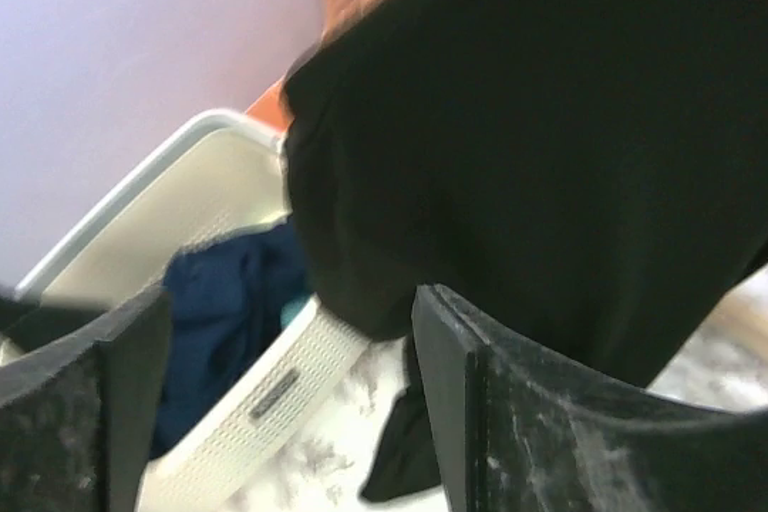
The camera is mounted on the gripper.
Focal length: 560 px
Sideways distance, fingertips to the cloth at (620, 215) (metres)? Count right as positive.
0.18

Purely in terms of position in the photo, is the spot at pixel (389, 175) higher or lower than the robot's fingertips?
higher

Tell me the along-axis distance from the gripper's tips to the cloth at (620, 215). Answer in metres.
0.12

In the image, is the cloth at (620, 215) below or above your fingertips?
above

